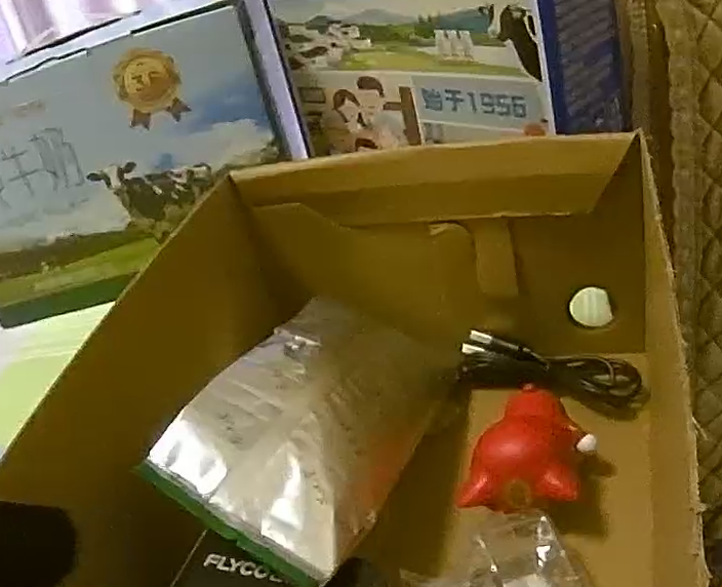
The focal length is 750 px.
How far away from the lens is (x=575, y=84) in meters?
0.44

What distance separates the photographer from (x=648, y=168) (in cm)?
31.5

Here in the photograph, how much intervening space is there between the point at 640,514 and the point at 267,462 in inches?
6.49

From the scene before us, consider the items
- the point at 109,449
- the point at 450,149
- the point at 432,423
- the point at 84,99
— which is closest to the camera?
the point at 109,449

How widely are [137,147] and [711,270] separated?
0.43m

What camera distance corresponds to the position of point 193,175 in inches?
21.02

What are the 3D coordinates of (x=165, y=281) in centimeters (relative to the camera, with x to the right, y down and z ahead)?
(-8.8, -0.7, 34.1)

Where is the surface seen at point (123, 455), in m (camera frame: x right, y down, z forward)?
(-0.096, 0.063, 0.296)

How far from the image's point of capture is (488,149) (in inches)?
13.90

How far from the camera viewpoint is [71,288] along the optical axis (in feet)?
1.91

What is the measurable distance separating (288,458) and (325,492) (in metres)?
0.02

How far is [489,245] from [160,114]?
0.26 m

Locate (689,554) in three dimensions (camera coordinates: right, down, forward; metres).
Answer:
(0.075, 0.056, 0.155)

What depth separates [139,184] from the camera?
21.10 inches

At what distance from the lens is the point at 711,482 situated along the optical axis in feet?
2.10

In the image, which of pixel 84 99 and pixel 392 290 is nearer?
pixel 392 290

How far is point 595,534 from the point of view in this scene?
12.17 inches

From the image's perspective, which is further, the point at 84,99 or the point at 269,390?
the point at 84,99

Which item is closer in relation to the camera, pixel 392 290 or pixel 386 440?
pixel 386 440

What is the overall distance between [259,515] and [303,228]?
18.0 cm

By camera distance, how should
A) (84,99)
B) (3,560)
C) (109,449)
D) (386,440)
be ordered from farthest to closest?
(84,99) → (386,440) → (109,449) → (3,560)

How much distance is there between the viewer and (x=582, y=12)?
426mm

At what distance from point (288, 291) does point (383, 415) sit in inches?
5.11
